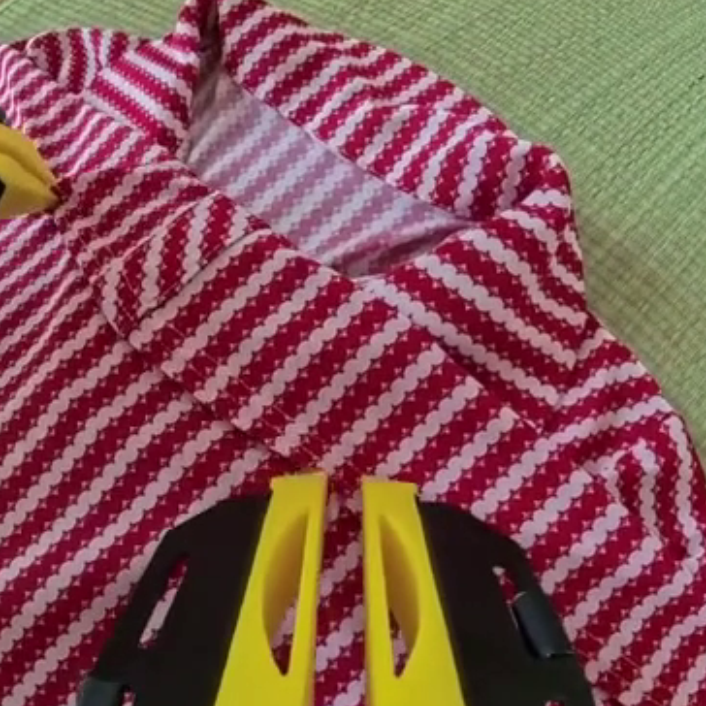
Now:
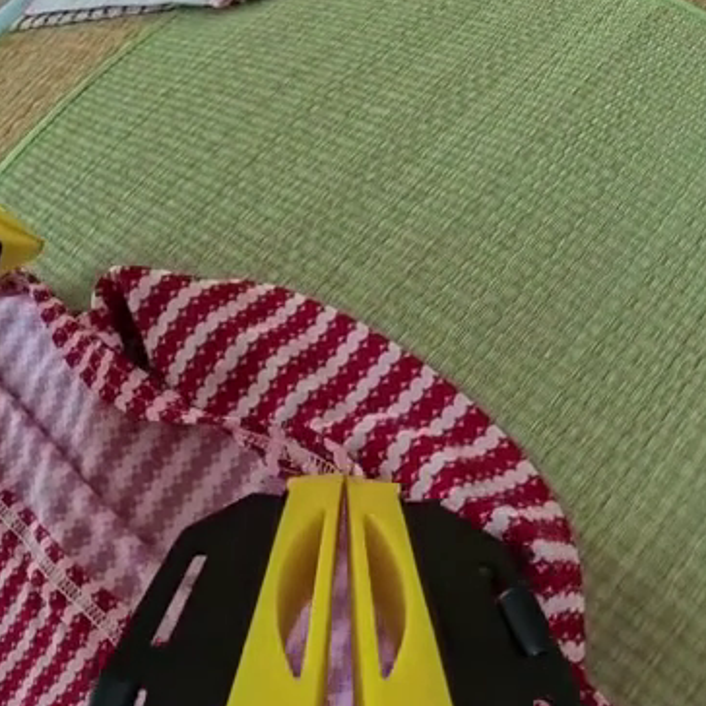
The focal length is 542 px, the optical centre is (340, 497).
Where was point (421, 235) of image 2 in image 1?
[442, 26]
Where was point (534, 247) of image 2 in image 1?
[529, 46]
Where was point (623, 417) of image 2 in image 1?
[595, 153]
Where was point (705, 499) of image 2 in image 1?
[660, 215]
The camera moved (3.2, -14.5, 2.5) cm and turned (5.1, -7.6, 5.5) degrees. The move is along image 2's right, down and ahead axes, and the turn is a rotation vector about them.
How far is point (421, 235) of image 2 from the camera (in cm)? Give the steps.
In image 1: (442, 26)
Lens distortion: too large to triangulate
Depth ~ 25.1 cm
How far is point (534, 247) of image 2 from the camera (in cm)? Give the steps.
In image 1: (529, 46)
Lens distortion: too large to triangulate
Depth ~ 23.7 cm
